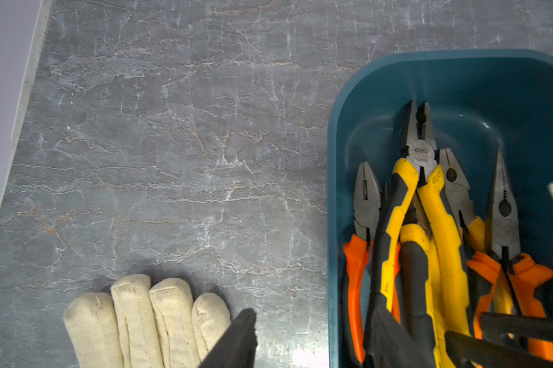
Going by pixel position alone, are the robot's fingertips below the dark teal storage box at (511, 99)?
Yes.
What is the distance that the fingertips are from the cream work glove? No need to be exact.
From the end effector fingertips to the cream work glove it is 18 cm.
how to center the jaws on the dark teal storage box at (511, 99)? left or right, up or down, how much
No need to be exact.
The end effector points straight at the dark teal storage box after shifting 15 cm right and 7 cm up.
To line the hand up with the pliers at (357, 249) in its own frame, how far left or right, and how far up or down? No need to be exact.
To line the gripper up with the pliers at (357, 249) in its own frame, it should move 4 cm right and 2 cm down.
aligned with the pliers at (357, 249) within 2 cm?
no
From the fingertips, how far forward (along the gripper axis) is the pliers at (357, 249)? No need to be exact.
Counting only the direction the gripper points, the pliers at (357, 249) are ahead of the jaw tips by 7 cm.
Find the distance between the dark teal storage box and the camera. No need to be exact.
Along the camera's viewing axis, the dark teal storage box is 17 cm out.
